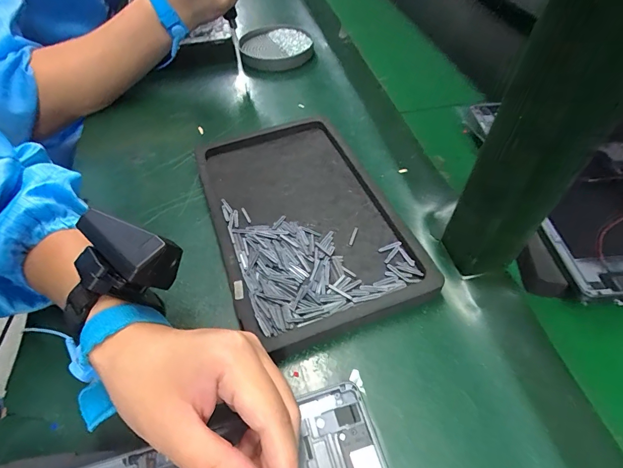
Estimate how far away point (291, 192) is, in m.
0.332
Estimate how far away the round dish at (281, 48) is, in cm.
55.3
